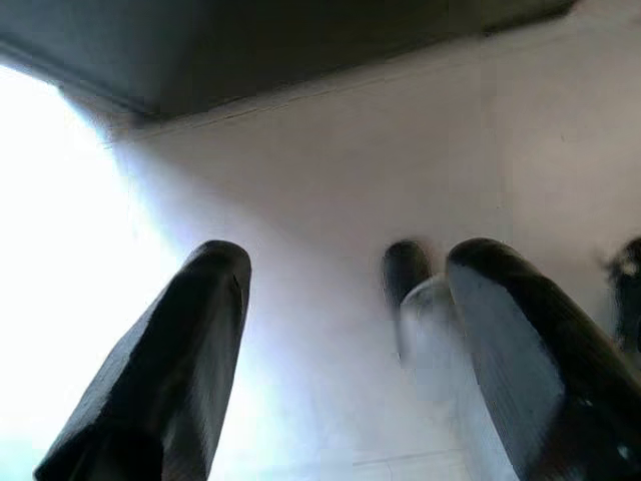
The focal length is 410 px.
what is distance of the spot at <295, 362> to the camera 25.0 inches
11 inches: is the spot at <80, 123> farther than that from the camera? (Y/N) Y
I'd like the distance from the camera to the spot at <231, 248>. 3.9 inches
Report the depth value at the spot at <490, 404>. 3.2 inches
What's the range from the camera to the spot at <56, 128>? 25.9 inches
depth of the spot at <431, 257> 23.4 inches
